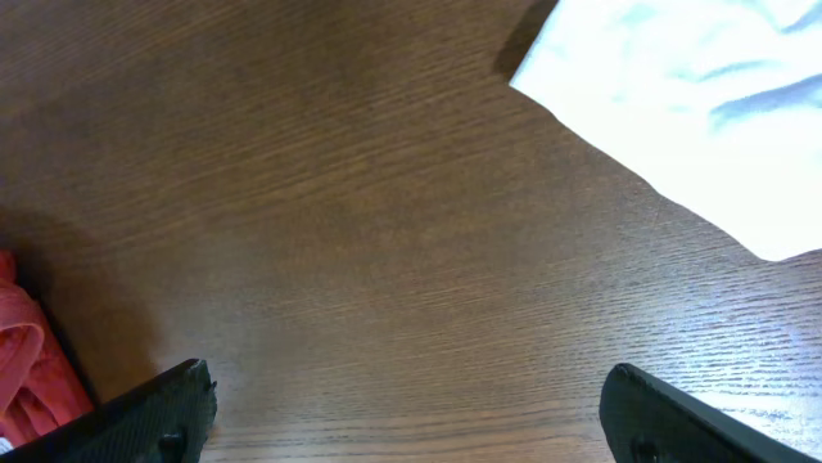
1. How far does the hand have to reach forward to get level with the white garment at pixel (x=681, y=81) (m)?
0.11 metres.
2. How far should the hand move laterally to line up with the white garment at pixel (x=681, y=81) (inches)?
4 inches right.
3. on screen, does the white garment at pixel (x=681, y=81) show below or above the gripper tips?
Above.
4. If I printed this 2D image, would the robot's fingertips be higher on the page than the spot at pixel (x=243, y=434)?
Yes.
